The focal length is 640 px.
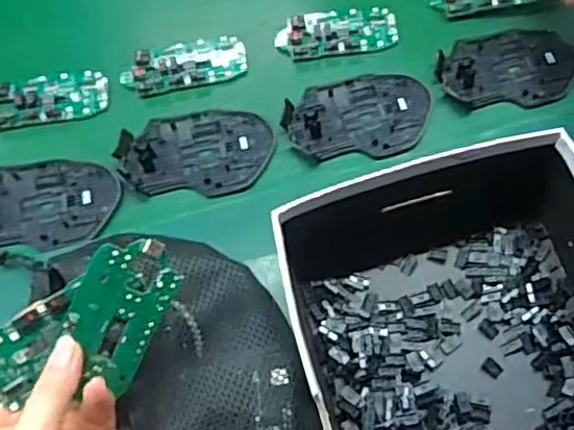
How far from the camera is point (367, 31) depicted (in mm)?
550

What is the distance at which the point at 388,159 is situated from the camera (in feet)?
1.61

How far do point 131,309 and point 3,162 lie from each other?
0.23m

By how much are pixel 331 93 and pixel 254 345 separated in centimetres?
22.4

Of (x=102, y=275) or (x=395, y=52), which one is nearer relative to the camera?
(x=102, y=275)

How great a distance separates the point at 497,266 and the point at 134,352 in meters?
0.24

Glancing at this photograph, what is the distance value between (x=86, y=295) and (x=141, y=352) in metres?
0.04

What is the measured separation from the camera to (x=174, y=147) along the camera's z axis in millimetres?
521

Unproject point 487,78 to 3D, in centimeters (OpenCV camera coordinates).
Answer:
(16.4, -11.0, 51.4)

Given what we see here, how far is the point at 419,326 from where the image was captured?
16.50 inches

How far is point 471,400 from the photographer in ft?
1.29

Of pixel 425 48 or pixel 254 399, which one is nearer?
pixel 254 399

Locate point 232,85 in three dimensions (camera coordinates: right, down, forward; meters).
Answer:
(-0.040, -0.103, 0.547)

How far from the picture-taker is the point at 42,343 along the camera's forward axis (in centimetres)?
36.9

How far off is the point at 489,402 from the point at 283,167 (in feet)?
0.77

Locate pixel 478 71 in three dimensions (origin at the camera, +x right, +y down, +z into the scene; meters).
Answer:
(0.159, -0.117, 0.521)

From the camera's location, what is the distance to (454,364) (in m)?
0.41

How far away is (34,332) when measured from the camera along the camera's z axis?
1.211 feet

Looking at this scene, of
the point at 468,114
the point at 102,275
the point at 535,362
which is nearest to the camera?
the point at 102,275

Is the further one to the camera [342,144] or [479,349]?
[342,144]

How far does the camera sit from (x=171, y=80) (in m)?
0.55

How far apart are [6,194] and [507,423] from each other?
0.40 m

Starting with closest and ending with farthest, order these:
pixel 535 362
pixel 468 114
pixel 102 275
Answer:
pixel 102 275, pixel 535 362, pixel 468 114
